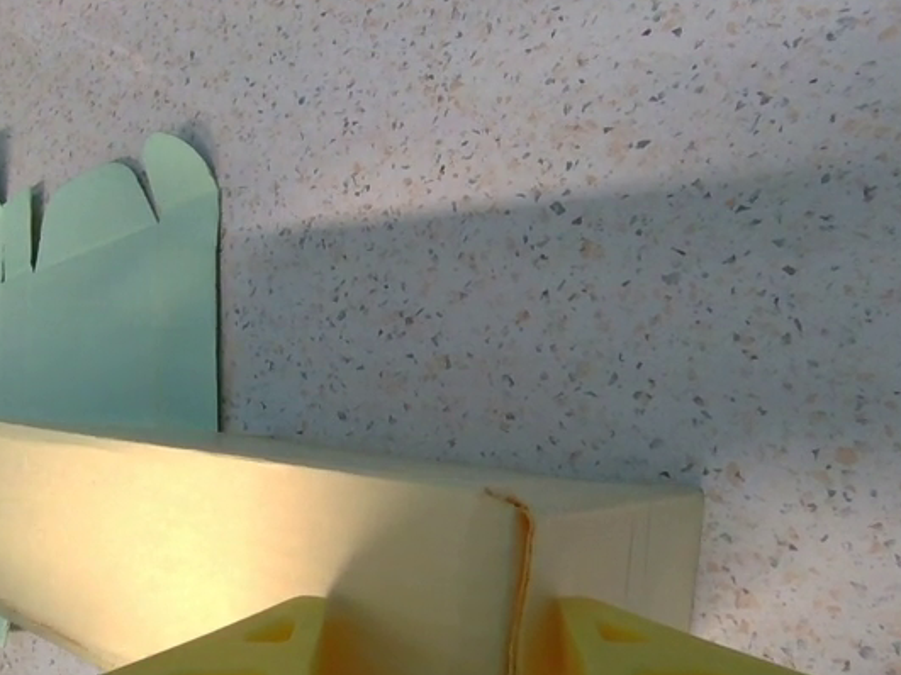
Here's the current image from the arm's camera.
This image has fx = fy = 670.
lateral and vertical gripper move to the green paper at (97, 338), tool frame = 163 mm left, 45 mm down
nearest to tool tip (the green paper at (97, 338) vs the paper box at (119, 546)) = the paper box
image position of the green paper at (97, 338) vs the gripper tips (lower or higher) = higher
